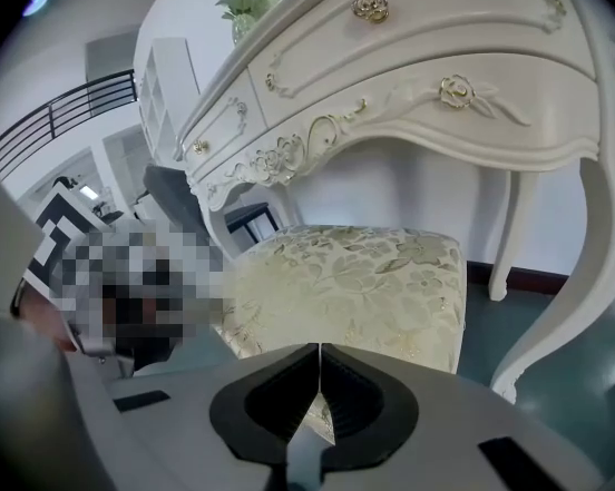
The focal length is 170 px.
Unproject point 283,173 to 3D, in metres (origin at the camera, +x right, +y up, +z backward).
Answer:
(-0.039, 0.116, -0.262)

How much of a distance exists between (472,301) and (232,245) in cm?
95.0

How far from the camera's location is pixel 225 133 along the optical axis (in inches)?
11.63

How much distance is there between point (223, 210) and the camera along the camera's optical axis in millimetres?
601

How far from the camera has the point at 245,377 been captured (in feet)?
0.202

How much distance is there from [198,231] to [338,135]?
0.771 metres

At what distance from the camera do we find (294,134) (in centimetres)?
21.3

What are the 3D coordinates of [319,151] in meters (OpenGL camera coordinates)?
(0.013, 0.120, -0.203)

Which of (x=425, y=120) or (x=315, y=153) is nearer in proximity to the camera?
(x=425, y=120)

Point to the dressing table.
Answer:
(417,87)

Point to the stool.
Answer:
[354, 282]

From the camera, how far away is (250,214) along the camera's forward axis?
0.845 m

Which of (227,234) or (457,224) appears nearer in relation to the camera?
(457,224)

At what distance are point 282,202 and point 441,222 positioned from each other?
2.257ft

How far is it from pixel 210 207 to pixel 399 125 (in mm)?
507

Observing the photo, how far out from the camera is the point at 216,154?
0.341 metres

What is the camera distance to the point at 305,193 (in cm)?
80.6

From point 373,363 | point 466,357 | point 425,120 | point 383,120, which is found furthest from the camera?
point 466,357

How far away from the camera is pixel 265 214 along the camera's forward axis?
102.5 centimetres
